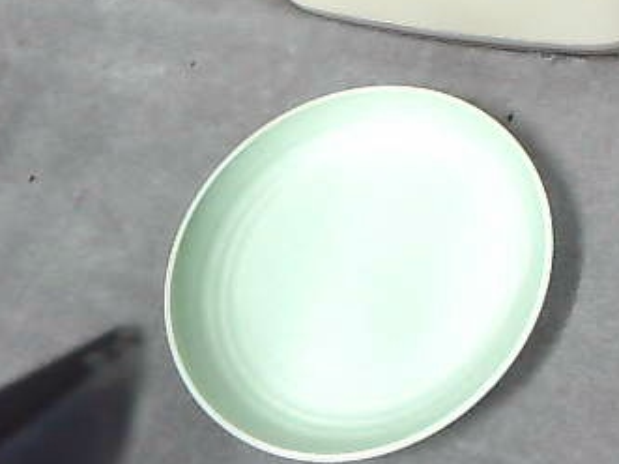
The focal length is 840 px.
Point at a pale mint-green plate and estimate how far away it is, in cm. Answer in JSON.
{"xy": [358, 275], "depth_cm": 43.4}
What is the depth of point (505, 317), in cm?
40.3
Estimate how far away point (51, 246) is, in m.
0.497
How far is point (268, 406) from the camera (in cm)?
40.4
